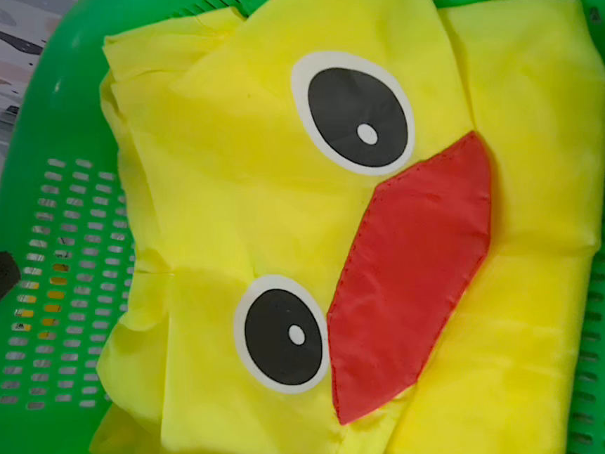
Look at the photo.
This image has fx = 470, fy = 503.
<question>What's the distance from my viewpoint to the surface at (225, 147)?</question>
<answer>9.0 in.</answer>
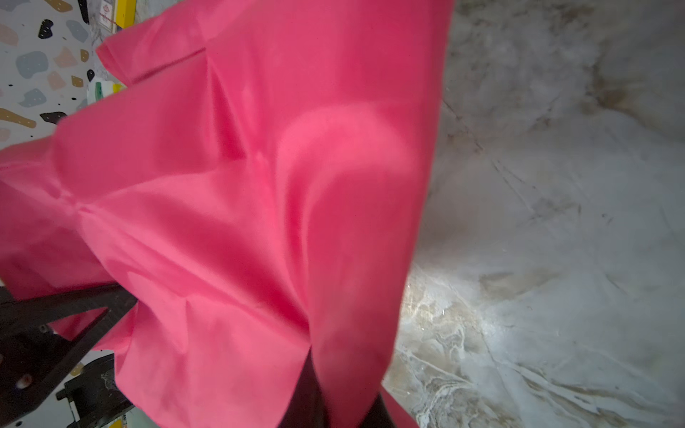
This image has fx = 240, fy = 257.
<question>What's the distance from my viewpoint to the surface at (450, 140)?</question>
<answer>8.3 in.</answer>
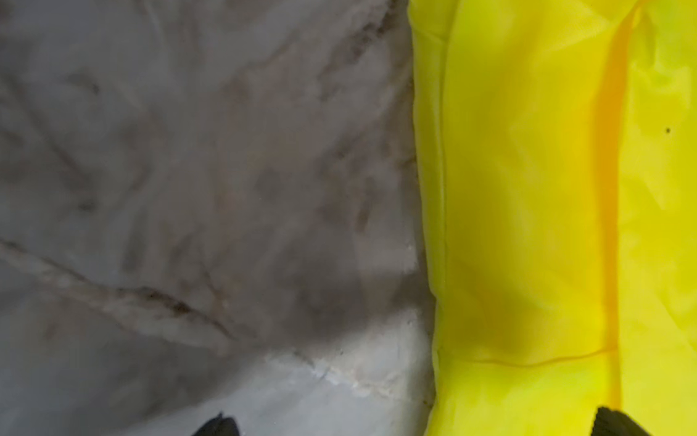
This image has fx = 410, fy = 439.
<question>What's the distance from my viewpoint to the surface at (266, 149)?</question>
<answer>3.9 in.</answer>
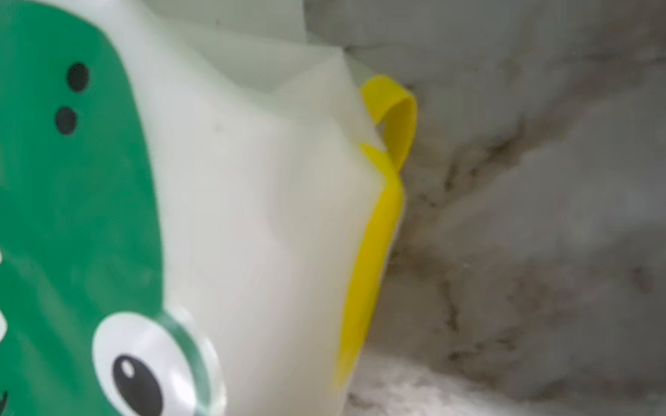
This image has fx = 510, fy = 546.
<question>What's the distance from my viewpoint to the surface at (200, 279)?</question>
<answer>2.9 in.</answer>
